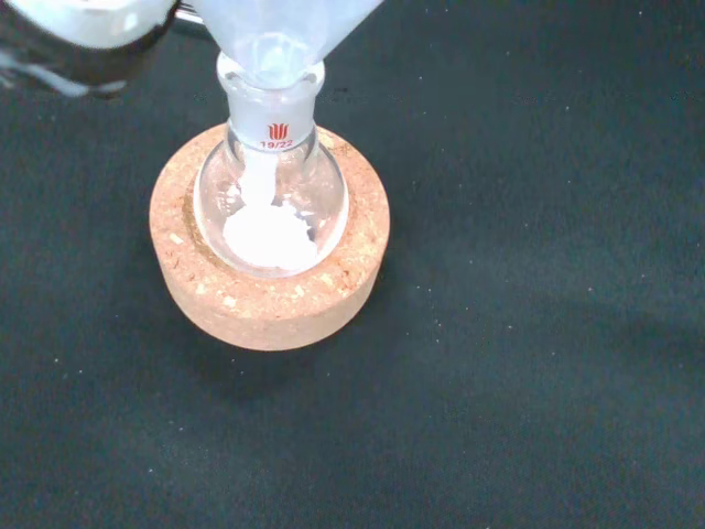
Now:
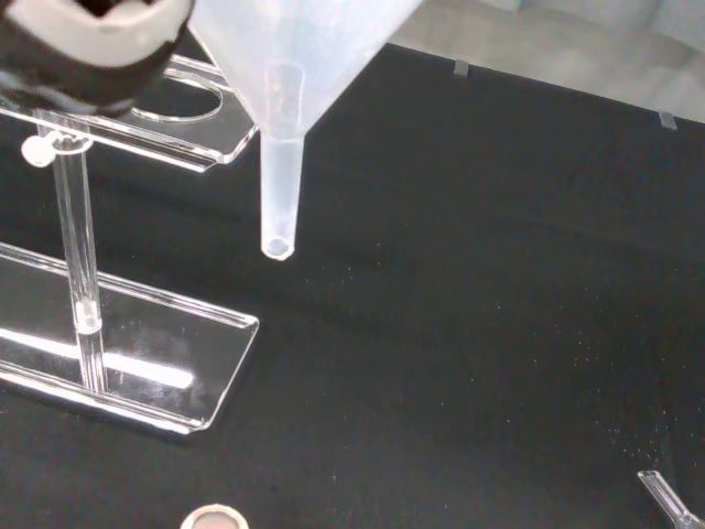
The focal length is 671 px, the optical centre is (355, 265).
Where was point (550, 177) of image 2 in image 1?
out of view
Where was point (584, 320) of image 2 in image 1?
out of view
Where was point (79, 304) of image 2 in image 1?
out of view
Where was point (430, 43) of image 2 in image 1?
out of view
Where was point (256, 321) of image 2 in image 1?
out of view
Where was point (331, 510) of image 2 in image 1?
[419, 113]
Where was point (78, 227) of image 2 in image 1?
out of view
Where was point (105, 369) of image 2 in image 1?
out of view
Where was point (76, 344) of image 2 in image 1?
out of view
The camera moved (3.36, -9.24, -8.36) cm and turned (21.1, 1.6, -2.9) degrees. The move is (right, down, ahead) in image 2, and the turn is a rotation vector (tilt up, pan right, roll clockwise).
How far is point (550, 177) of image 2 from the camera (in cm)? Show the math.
Match in image 1: out of view, so can't triangulate
Depth by eye ≈ 69.4 cm
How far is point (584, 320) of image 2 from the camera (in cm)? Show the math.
Match in image 1: out of view, so can't triangulate
Depth by eye ≈ 53.8 cm
